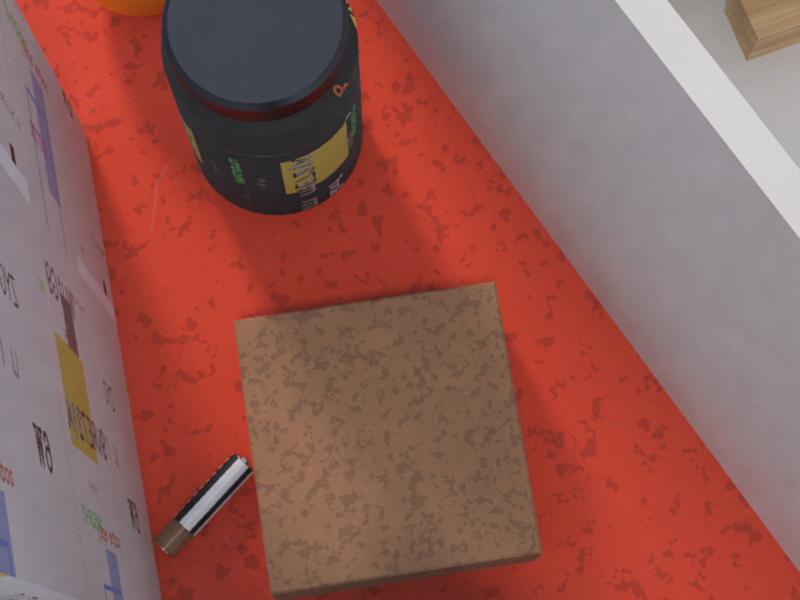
- depth of the surface at x=294, y=394: 614 millimetres
- the box at x=386, y=441 depth estimate: 610 millimetres
- camera range to the battery at x=203, y=505: 632 millimetres
- the jar at x=267, y=96 depth from viewpoint: 554 millimetres
